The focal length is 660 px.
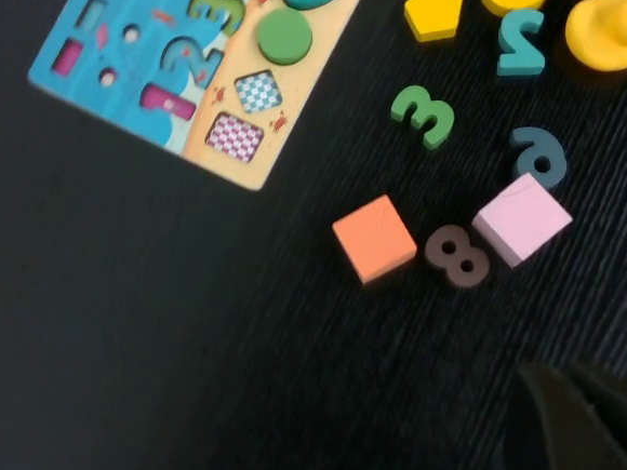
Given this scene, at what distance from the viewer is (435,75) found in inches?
16.93

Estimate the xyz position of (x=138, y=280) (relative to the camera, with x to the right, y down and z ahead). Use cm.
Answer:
(-11.4, 3.0, 43.1)

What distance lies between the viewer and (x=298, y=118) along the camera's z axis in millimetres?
437

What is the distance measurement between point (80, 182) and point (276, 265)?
151 millimetres

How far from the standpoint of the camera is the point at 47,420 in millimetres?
420

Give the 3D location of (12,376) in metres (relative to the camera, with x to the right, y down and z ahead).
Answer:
(-0.196, 0.092, 0.429)

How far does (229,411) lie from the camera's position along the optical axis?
0.403 metres

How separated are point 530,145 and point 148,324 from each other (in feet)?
0.869

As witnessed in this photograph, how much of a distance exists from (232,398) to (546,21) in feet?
1.018

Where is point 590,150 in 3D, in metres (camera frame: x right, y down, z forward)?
(0.168, -0.051, 0.404)

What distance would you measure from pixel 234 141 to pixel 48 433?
22.3 centimetres

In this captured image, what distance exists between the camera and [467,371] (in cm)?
38.6

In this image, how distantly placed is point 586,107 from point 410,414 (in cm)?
21.6

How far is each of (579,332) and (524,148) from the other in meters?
0.115

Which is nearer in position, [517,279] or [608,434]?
[608,434]

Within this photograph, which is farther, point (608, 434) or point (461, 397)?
point (461, 397)

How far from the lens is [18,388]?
1.400 feet

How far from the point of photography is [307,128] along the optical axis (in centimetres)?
43.5

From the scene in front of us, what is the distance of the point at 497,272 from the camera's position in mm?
395

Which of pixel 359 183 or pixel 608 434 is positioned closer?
pixel 608 434

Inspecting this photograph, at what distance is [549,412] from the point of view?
0.306ft
